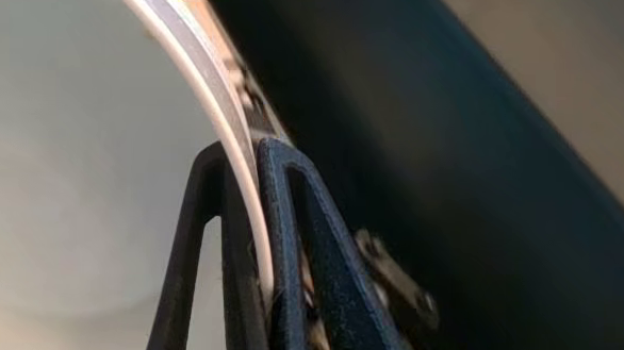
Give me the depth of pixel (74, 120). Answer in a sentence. In this image, the depth of pixel (74, 120) is roughly 151 mm.
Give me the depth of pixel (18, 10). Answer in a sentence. In this image, the depth of pixel (18, 10) is roughly 137 mm.
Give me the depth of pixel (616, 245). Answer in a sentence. In this image, the depth of pixel (616, 245) is roughly 645 mm.
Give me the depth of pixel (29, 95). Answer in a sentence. In this image, the depth of pixel (29, 95) is roughly 149 mm.
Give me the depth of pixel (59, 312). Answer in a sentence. In this image, the depth of pixel (59, 312) is roughly 174 mm.
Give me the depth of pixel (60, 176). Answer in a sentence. In this image, the depth of pixel (60, 176) is roughly 159 mm.
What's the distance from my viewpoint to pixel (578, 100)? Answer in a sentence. The camera is separated from pixel (578, 100) by 691 mm.
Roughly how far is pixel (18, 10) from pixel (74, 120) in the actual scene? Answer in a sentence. As the crow flies, pixel (18, 10) to pixel (74, 120) is 28 mm.
